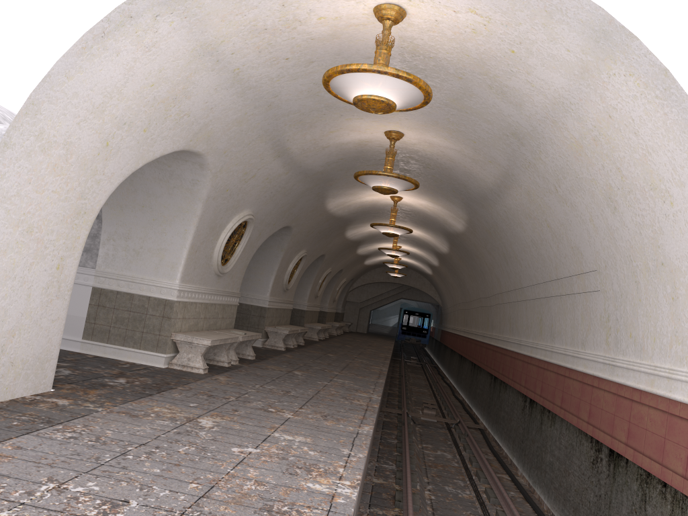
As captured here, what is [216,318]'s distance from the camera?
1065 centimetres

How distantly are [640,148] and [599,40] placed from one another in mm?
1034

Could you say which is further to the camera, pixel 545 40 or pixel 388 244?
pixel 388 244

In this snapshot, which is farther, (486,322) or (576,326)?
(486,322)

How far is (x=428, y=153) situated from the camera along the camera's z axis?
969 centimetres

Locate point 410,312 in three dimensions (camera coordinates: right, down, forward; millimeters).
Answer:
(4628, 3829, 41663)

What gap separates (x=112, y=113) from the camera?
538 cm

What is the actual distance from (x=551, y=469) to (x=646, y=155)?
17.3ft

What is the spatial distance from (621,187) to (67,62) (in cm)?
487

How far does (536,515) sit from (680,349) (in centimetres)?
399

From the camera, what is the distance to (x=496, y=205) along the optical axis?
33.0ft

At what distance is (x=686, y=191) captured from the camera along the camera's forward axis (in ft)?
14.8

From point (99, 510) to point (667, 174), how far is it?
4.60 meters

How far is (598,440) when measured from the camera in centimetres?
655

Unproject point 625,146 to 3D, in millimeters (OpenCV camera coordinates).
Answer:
(2415, -953, 5105)

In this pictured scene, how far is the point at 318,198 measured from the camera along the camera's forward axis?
499 inches

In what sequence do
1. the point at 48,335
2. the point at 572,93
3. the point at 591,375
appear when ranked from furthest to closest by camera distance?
the point at 591,375 → the point at 48,335 → the point at 572,93

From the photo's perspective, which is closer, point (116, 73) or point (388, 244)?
point (116, 73)

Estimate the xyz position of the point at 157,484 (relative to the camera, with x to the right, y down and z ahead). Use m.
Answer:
(-1.16, 1.41, 3.71)

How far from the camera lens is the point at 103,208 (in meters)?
8.72

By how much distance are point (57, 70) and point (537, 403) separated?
8513 mm

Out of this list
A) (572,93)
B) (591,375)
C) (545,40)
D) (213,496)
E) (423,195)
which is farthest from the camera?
(423,195)

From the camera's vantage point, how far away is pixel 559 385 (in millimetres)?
8391
